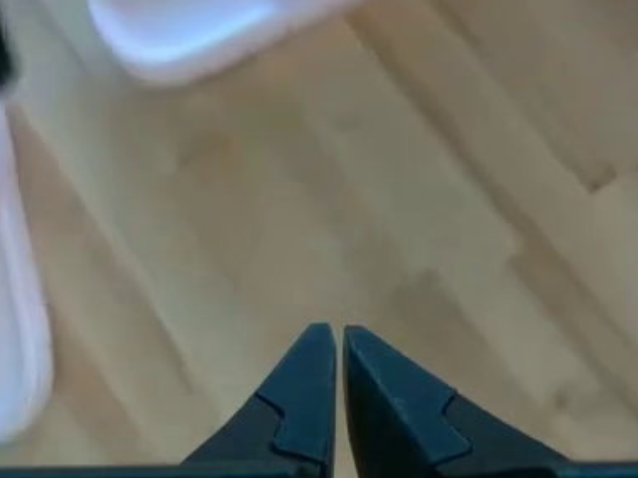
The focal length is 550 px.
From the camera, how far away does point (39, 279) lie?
297 millimetres

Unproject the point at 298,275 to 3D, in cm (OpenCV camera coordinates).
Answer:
(-1.1, 2.0, 28.8)

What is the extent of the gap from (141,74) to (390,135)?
0.14 m

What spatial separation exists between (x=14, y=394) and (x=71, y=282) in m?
0.07

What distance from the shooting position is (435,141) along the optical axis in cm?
29.1

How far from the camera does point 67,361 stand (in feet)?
0.95

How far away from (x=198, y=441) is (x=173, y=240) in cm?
10.8

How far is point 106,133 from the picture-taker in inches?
11.98

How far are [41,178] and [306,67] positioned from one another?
0.531 feet

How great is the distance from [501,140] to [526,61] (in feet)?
0.14

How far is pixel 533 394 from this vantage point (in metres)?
0.27

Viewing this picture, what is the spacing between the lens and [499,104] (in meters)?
0.29

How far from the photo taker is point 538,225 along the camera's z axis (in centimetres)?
28.3

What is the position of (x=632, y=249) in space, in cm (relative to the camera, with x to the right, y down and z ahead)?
(15.7, 0.5, 27.9)

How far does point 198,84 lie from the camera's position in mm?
304

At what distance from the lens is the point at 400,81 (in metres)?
0.30

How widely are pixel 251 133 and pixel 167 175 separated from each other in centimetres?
5.2

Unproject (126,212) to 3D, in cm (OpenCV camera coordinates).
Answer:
(-10.7, -1.5, 29.8)
